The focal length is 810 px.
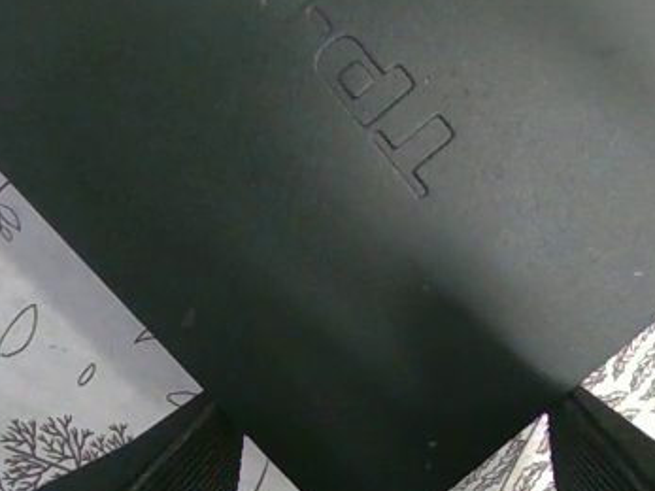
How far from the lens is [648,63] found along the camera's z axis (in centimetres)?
12.1

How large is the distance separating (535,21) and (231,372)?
0.071 metres

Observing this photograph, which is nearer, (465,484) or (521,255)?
(521,255)

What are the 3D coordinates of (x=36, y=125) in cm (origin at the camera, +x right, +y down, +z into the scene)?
(-4.1, -1.7, 12.3)

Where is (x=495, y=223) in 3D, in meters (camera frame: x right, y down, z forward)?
(0.026, -0.003, 0.124)

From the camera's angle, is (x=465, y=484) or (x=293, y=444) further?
(x=465, y=484)

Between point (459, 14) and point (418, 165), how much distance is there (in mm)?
23

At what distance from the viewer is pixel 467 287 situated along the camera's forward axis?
0.125m

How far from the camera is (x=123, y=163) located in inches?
4.85

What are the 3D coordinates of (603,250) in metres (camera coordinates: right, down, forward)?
(0.044, 0.001, 0.124)

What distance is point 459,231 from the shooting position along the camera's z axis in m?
0.124

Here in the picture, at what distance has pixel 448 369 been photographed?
127mm

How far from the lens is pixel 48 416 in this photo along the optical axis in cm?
15.4

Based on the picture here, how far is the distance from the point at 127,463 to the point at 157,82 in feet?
0.178

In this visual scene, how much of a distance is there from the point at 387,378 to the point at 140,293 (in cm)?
4.0

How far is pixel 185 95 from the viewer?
0.122 meters

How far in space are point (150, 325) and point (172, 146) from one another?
2.7cm

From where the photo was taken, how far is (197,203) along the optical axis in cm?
12.4

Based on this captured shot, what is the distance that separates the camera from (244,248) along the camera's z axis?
0.125m
